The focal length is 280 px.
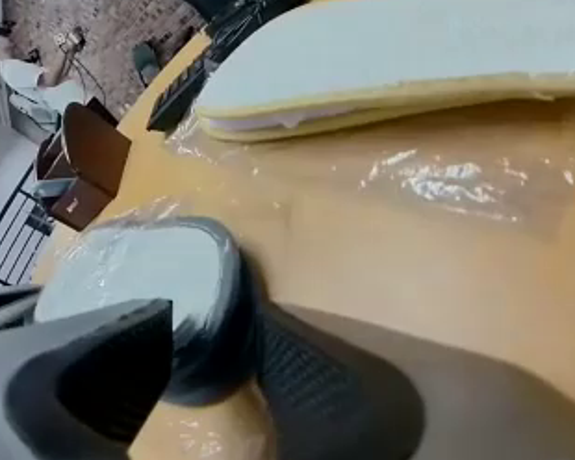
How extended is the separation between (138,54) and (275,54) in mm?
2411

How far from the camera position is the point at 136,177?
309 millimetres

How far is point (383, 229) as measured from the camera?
0.114 meters

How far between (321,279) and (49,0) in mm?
3130

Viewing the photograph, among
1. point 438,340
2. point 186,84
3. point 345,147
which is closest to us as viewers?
point 438,340

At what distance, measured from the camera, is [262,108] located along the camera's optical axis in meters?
0.145

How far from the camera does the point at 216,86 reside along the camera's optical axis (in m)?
0.199

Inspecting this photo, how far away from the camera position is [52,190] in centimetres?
28.0

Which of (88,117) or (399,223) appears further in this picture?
(88,117)

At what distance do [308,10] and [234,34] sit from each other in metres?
0.124

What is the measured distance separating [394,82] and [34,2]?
3332 mm

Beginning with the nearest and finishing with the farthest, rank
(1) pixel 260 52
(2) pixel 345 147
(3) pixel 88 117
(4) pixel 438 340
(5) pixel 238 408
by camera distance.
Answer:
(4) pixel 438 340 → (5) pixel 238 408 → (2) pixel 345 147 → (1) pixel 260 52 → (3) pixel 88 117

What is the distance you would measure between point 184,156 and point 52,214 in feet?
0.798

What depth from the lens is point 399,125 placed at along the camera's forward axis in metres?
0.127

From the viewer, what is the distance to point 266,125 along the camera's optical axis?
6.24 inches

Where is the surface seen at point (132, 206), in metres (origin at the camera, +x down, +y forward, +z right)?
(-0.020, 0.271, -0.165)

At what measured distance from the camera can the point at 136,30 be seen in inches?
65.58

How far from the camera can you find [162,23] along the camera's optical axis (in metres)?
1.576

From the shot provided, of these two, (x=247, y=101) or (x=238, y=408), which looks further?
(x=247, y=101)

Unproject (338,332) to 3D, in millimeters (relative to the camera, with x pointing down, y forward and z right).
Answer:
(38, 107, 19)

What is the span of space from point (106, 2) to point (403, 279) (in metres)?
2.582

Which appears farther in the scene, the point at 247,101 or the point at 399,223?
the point at 247,101

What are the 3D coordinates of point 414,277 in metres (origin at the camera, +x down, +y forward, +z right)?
(0.017, 0.100, 0.044)
